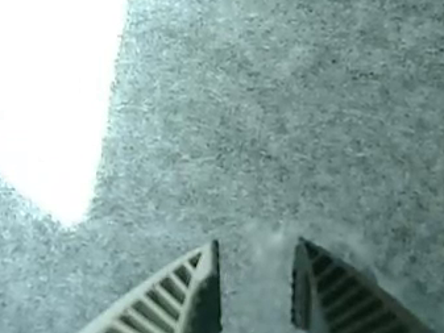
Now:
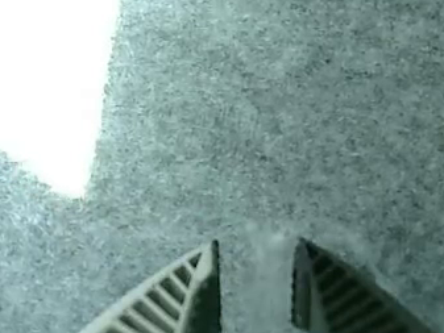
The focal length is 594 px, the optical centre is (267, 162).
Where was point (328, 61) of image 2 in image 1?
[334, 61]
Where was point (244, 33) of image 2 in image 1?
[250, 32]
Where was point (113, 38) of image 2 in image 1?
[120, 36]
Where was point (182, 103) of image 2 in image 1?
[188, 101]
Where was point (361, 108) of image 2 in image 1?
[367, 109]
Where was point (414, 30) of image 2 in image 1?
[420, 32]
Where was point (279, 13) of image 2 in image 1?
[286, 13]
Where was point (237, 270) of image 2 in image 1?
[241, 269]
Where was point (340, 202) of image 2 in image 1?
[345, 202]
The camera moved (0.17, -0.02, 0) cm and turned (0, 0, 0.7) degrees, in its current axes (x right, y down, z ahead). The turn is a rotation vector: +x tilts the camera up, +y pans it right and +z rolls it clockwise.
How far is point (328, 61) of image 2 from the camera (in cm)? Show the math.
Match in image 1: (334, 61)
Lens distortion: small
Corrected for the turn = (334, 61) rotated by (0, 0, -0.7) degrees = (333, 60)
Parallax in x = 333 − 328 = 5 px, too small to triangulate
Estimated depth ≈ 21.7 cm
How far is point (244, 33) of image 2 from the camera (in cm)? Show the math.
Match in image 1: (250, 32)
Lens distortion: small
Corrected for the turn = (250, 32) rotated by (0, 0, -0.7) degrees = (248, 32)
Parallax in x = 248 − 244 = 4 px, too small to triangulate
Estimated depth ≈ 22.3 cm
